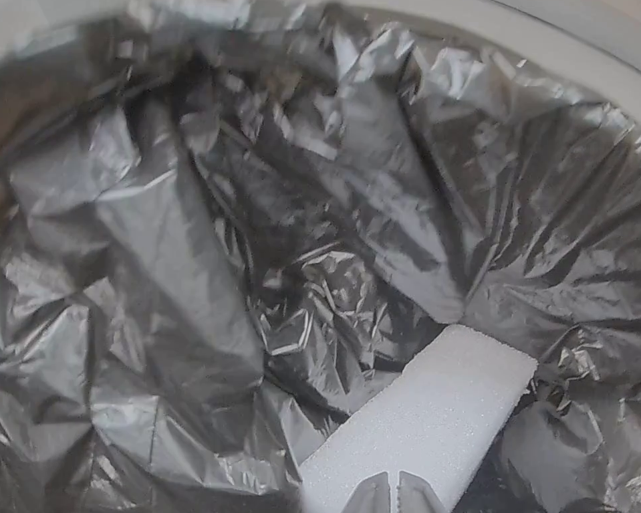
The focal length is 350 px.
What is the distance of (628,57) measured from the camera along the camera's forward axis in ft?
1.588

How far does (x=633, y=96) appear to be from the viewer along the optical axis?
448 millimetres

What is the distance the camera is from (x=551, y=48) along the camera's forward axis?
0.509 metres

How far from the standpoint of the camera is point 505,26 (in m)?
0.541

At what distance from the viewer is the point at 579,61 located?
1.613ft

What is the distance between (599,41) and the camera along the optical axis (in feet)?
1.658

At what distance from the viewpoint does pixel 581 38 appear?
53.0 centimetres

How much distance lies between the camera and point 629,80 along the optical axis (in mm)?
473
